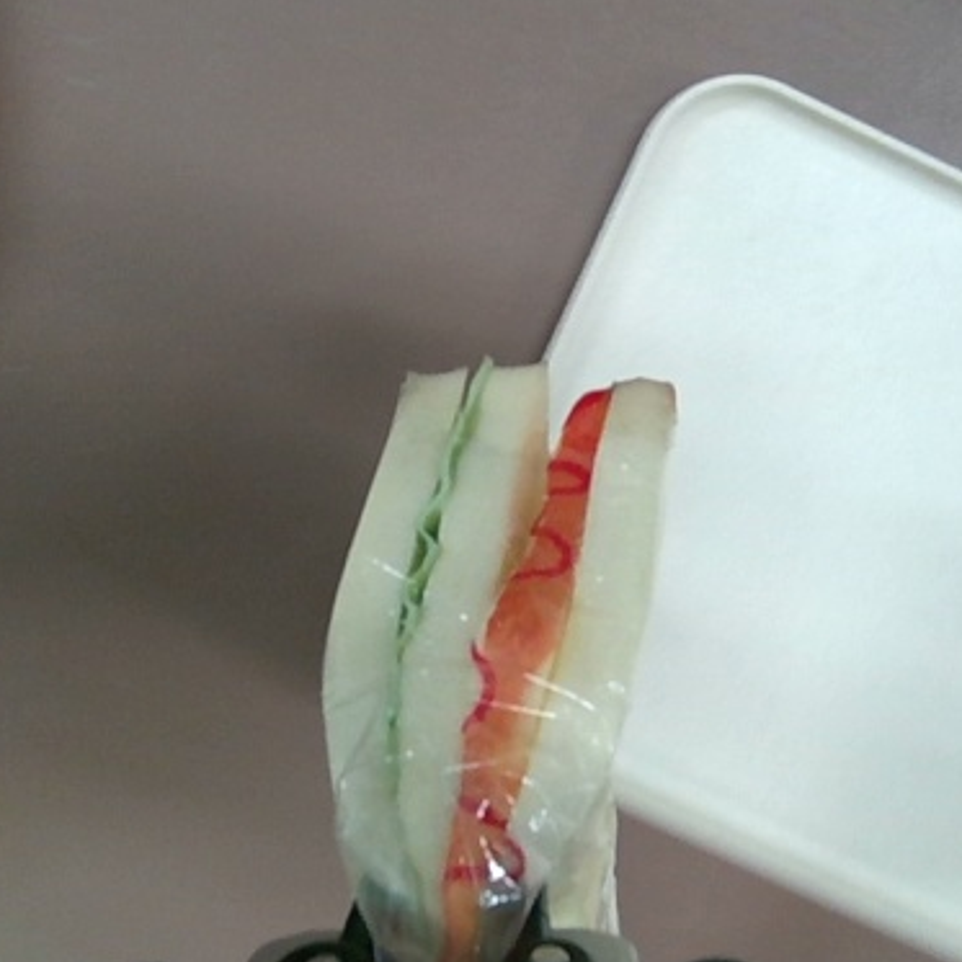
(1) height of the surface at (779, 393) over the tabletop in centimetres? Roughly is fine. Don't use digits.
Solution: zero centimetres
